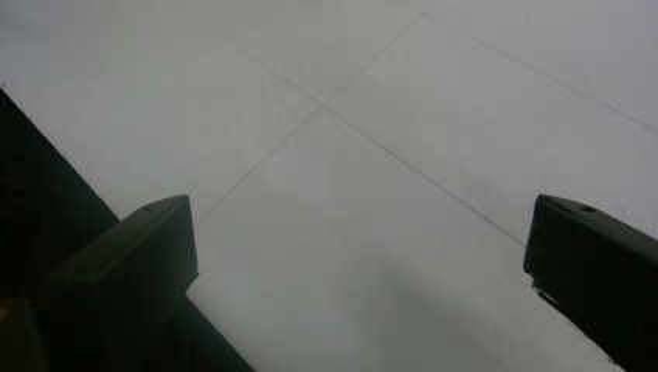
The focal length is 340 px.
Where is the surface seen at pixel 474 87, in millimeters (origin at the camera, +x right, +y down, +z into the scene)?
(79, -53, 183)

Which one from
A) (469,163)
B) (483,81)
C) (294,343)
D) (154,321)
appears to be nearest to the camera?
(154,321)

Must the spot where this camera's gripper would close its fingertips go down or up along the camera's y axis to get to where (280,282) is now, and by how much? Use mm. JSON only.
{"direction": "down", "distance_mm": 35}

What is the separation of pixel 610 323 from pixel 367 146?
11.7cm

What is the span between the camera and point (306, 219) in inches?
6.12

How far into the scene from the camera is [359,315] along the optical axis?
0.137m

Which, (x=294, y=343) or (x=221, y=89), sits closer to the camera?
(x=294, y=343)

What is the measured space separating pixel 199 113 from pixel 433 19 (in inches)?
5.91

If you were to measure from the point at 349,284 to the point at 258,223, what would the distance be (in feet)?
0.163

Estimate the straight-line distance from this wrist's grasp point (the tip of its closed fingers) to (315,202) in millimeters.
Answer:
49

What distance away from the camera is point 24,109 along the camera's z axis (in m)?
0.189

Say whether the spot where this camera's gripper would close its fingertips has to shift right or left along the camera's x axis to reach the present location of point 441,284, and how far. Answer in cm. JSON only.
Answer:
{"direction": "right", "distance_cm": 3.8}

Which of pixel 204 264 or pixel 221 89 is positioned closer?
pixel 204 264

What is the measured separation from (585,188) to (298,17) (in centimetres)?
18.3

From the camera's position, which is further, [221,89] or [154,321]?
[221,89]

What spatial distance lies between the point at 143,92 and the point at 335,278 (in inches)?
5.91

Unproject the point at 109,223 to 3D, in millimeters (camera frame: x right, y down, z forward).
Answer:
(-103, 18, 158)

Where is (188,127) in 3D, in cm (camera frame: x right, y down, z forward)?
(-7.5, -3.1, 18.0)

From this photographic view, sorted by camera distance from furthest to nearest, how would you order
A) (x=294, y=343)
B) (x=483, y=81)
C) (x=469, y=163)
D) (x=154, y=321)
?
1. (x=483, y=81)
2. (x=469, y=163)
3. (x=294, y=343)
4. (x=154, y=321)

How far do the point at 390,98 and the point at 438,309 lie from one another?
0.354 feet

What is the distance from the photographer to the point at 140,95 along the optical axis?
0.190m

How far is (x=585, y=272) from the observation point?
0.257 ft

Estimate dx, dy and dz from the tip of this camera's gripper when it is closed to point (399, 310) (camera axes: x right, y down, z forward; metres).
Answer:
(0.020, 0.044, 0.025)

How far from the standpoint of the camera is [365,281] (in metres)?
0.143

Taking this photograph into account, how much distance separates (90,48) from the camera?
0.679 feet

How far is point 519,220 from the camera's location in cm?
15.0

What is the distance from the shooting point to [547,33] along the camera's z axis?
0.647ft
